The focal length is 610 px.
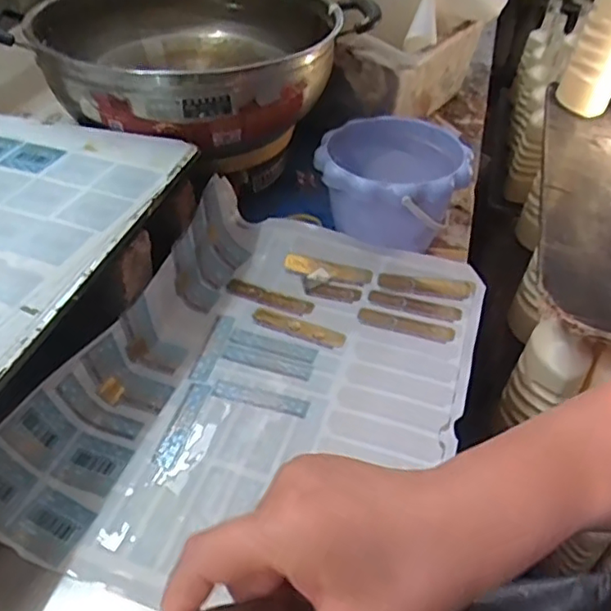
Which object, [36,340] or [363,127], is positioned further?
[363,127]

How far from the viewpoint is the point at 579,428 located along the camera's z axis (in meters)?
0.314

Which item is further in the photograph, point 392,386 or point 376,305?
point 376,305

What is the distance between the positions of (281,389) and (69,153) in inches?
11.51

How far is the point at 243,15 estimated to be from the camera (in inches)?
29.72

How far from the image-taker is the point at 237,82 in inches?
22.09

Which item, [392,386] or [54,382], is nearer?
[54,382]

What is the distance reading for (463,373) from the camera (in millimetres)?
559

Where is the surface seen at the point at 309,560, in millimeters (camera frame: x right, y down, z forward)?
(1, 93, 226)

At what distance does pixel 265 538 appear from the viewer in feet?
0.749

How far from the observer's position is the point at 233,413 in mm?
508

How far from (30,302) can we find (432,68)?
2.028 ft

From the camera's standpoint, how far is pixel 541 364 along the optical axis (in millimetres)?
696

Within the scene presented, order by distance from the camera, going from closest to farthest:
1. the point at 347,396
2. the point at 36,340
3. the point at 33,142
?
1. the point at 36,340
2. the point at 347,396
3. the point at 33,142

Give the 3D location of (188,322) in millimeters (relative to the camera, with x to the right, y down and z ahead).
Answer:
(-112, 16, 590)

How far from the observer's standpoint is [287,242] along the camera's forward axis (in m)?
0.659

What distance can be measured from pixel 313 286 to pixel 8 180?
29.9 centimetres

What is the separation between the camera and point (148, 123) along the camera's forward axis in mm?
578

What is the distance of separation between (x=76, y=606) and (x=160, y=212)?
30.2 cm

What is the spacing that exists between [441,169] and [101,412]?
429 mm

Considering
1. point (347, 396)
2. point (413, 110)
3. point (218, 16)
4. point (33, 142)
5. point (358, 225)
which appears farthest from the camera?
point (413, 110)

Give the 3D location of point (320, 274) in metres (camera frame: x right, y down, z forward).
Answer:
(0.016, -0.032, 0.646)

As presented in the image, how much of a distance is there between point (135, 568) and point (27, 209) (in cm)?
29.0
